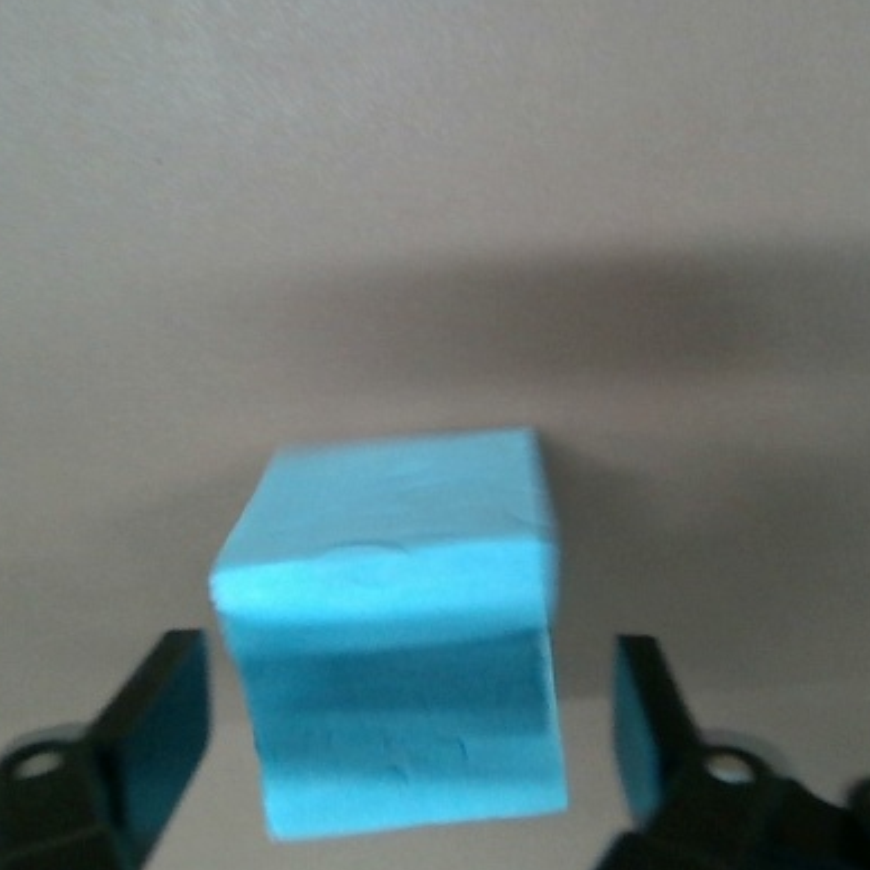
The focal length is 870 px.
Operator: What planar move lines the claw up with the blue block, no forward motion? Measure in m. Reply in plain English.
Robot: Move the gripper 0.006 m left and 0.020 m up.
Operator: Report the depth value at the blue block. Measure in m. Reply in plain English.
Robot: 0.162 m.
